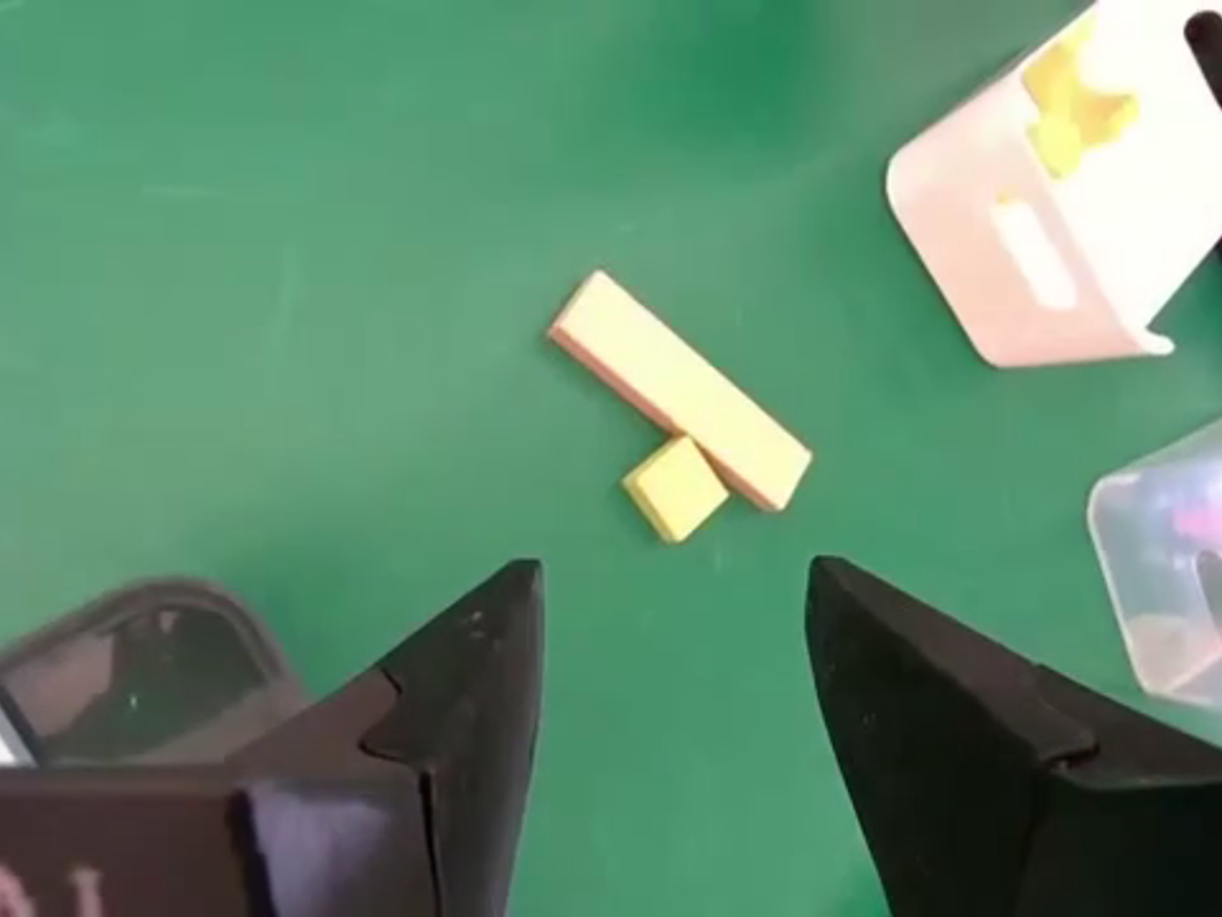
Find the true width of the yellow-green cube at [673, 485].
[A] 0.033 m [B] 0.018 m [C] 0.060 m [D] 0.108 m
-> A
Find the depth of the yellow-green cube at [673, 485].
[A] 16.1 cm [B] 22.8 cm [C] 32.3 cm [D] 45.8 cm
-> C
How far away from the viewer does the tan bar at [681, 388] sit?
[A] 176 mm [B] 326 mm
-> B
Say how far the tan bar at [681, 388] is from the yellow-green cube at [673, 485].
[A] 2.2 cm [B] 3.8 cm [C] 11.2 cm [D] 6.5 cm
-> B
